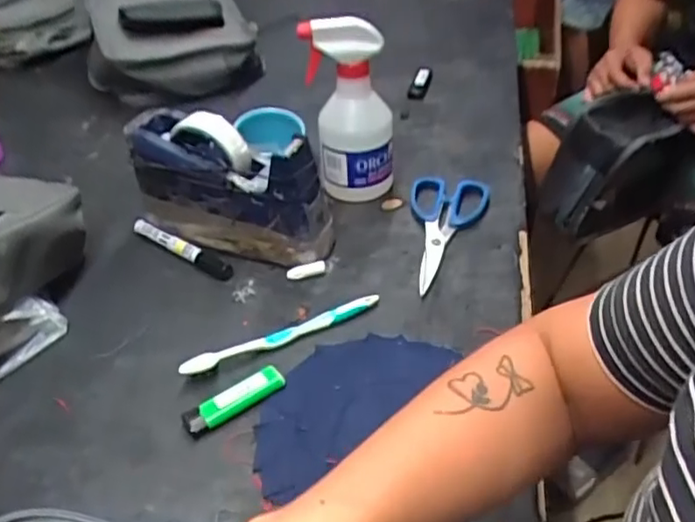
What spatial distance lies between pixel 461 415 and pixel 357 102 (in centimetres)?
42.7

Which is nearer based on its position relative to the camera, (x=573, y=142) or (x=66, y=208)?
(x=66, y=208)

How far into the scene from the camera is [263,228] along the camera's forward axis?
60.6 centimetres

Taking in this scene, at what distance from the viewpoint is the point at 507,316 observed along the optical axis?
1.851ft

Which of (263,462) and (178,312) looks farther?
(178,312)

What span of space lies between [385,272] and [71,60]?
736 mm

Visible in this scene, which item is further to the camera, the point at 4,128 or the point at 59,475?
the point at 4,128

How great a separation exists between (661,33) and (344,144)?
781 mm

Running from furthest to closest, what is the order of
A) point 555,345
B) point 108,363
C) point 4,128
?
point 4,128 > point 108,363 > point 555,345

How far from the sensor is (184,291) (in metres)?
0.616

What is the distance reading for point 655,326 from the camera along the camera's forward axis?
0.960 ft

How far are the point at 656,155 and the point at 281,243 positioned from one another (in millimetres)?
619

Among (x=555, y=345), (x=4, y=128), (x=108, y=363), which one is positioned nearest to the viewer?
(x=555, y=345)

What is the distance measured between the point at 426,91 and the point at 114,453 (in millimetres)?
629

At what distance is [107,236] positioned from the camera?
68.4 centimetres

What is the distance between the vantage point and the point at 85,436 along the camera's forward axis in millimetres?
485

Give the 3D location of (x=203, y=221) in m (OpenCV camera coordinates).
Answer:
(-0.142, -0.039, 0.634)

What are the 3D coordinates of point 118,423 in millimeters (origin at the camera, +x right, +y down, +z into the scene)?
(-176, 125, 495)

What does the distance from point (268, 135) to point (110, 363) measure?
0.298m

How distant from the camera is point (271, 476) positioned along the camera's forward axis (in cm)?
45.2

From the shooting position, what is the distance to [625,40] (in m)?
1.053

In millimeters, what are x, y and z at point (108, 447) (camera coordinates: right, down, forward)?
(-177, 138, 477)

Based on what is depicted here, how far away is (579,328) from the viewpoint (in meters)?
0.351
